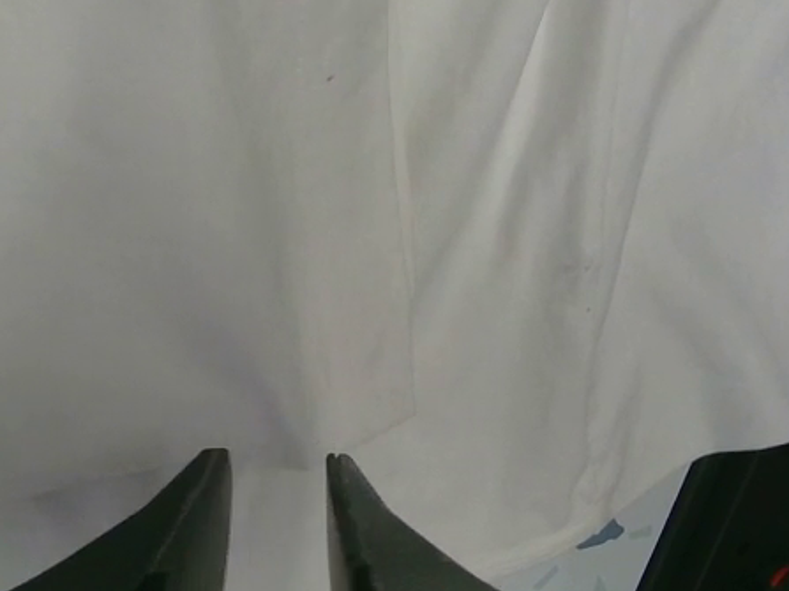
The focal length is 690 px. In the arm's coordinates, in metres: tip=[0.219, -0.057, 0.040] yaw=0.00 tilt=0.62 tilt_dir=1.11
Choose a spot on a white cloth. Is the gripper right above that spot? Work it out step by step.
White cloth: pixel (270, 187)
Going straight down, the gripper lands at: (246, 417)
Offset right in the picture ~ 0.007 m
Offset up in the picture ~ 0.056 m
Picture right, in the arm's axes = (cos(yaw), sin(yaw)) = (cos(0.00), sin(0.00)) = (1.000, 0.000)
Picture up, in the arm's axes = (-sin(yaw), cos(yaw)) = (0.000, 1.000)
Move = offset right * picture right + offset up * picture up = 0.007 * (1.000, 0.000) + 0.056 * (0.000, 1.000) = (0.007, 0.056) m
Target = tip + move = (0.219, -0.057) + (0.007, 0.056) = (0.226, -0.001) m
Distance to move = sqrt(0.007**2 + 0.056**2) = 0.056 m
Lined up (within 0.02 m)? 0.056 >= 0.02, so no
